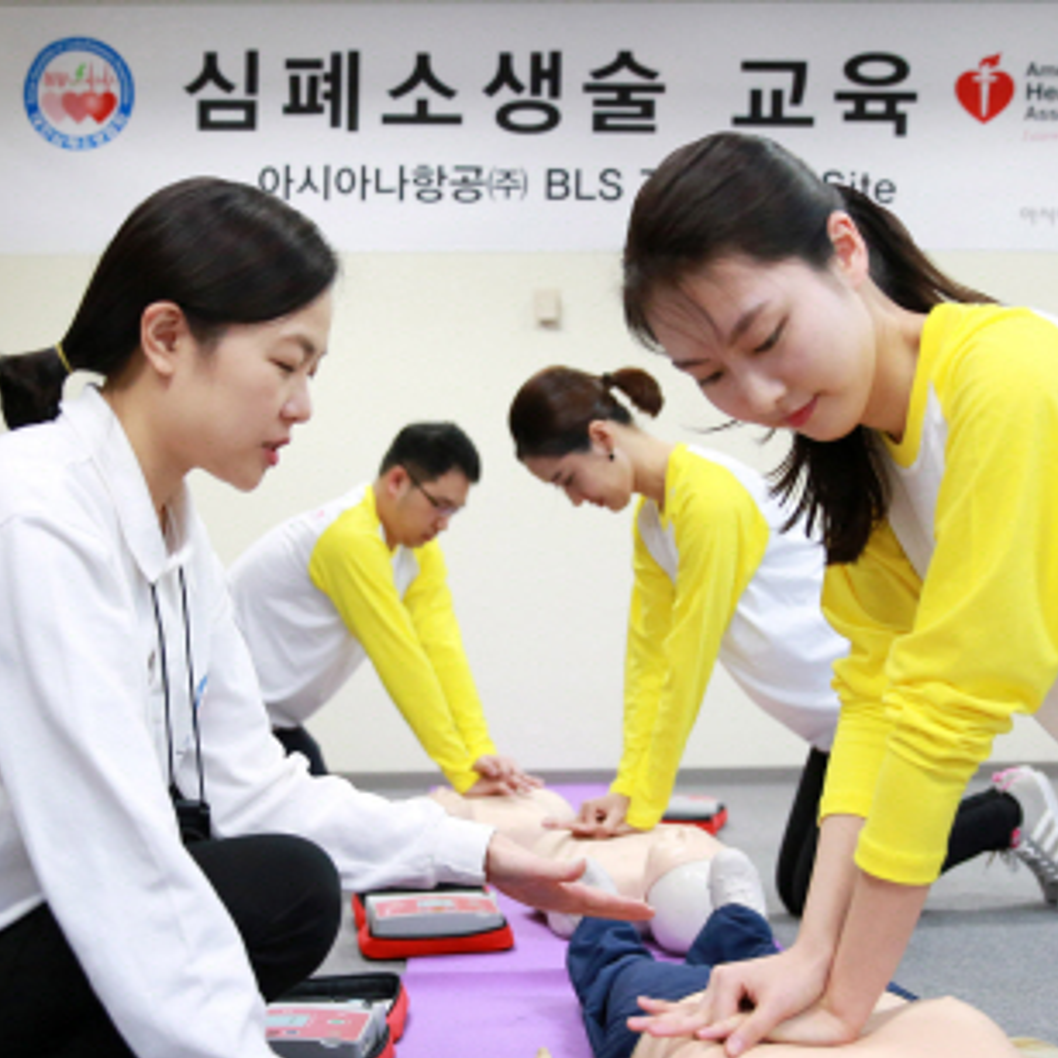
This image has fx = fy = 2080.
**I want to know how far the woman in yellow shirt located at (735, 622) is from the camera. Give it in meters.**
3.28 meters.

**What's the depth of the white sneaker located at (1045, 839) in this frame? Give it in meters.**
3.14 meters.

